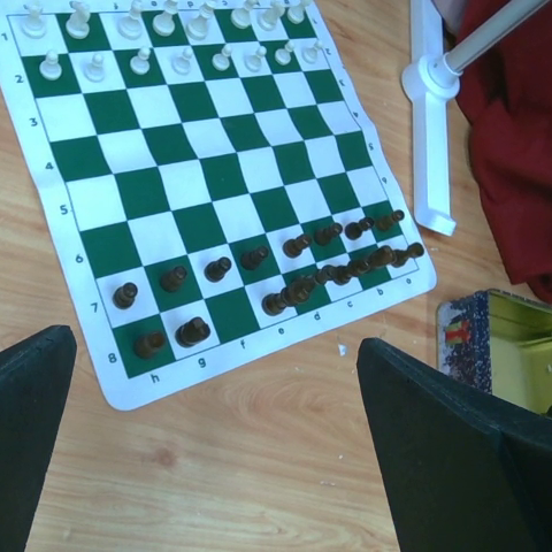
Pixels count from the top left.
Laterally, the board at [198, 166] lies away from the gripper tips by 0.7 in to the left.
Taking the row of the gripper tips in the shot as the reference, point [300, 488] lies below it.
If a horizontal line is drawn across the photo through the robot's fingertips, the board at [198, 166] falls above it.
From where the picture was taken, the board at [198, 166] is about 16.1 in away.
